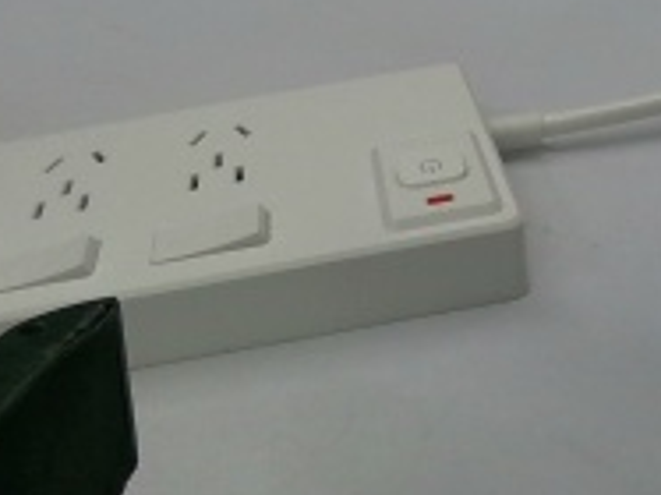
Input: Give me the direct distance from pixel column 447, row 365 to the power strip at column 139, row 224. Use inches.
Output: 3.5 inches.
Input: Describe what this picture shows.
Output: A white power strip with outlets and switches lies on a pale surface, with a dark gripper finger at the lower left.
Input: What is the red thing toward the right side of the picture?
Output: A small indicator light
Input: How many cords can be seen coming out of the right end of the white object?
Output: There is one cord.
